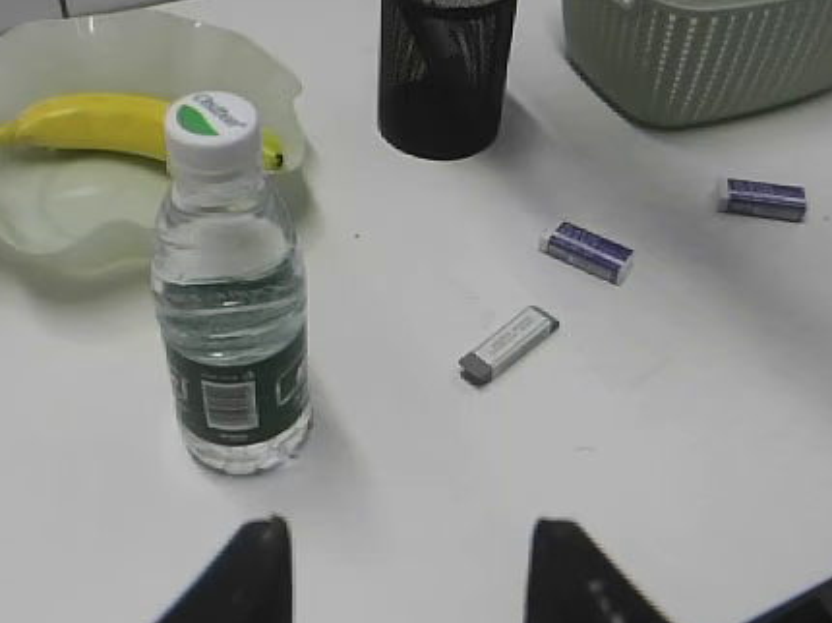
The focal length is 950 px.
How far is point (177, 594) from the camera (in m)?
0.381
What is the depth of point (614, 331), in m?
0.487
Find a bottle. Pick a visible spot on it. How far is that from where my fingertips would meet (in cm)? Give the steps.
Where the fingertips would meet: at (409, 610), depth ~ 12.0 cm
Bottle: at (229, 300), depth ~ 33.8 cm
Ahead = object depth - fingertip depth = 33.8 - 12.0 = 21.8 cm
Right of the fingertips ~ -5.9 cm
Down from the fingertips ~ -4.6 cm
Distance = sqrt(ahead**2 + right**2 + down**2) = sqrt(21.8**2 + (-5.9)**2 + (-4.6)**2) = 23.0 cm
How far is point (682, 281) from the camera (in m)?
0.514
